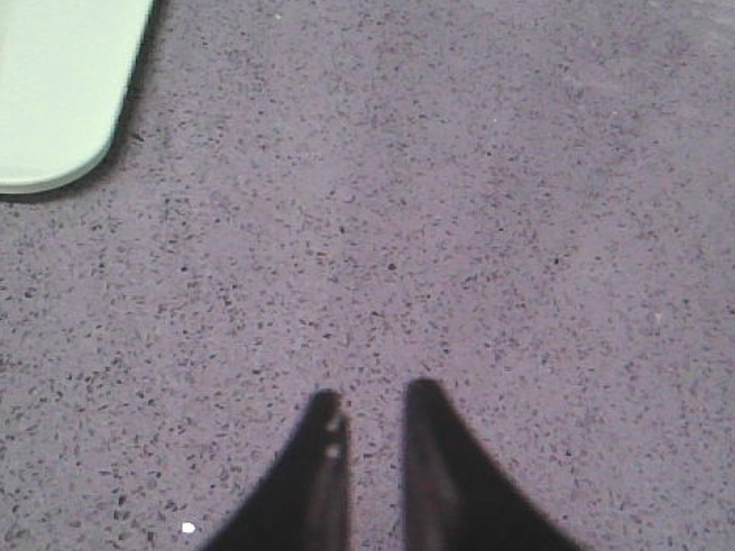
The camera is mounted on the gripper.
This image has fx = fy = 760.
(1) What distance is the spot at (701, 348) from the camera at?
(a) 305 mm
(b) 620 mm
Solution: a
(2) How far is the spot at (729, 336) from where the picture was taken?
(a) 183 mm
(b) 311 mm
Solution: b
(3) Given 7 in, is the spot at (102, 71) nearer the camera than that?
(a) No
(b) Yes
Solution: a
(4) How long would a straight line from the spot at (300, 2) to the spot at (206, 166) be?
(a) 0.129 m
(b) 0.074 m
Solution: a
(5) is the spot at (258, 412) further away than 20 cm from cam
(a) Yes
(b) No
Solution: a
